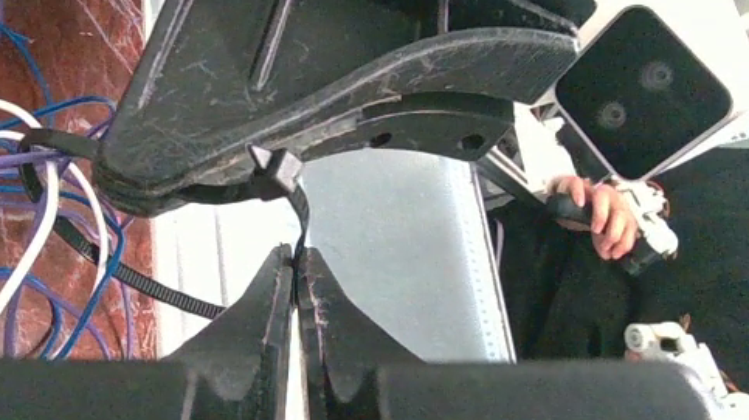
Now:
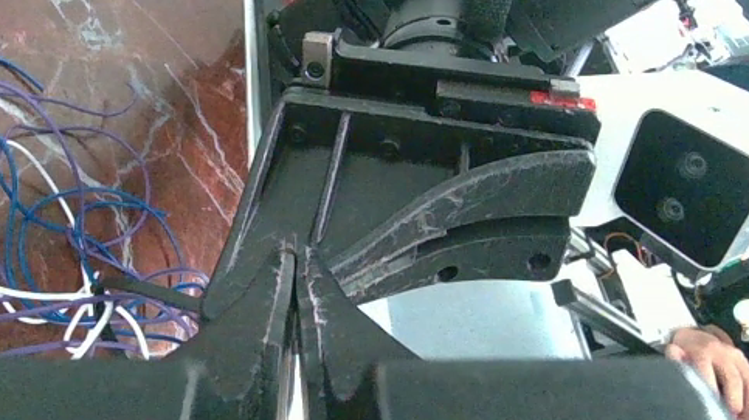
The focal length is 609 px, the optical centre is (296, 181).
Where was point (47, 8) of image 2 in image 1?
out of view
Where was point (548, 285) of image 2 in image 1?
hidden
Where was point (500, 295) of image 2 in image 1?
hidden
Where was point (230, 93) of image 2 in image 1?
out of view
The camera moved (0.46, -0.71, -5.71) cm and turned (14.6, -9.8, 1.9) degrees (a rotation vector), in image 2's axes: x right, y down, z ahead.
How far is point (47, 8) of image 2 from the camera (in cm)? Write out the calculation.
In image 1: out of view, so can't triangulate
Estimated depth: about 31.5 cm
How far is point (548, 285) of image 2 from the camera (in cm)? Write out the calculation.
In image 1: hidden, so can't triangulate
Estimated depth: about 72.7 cm
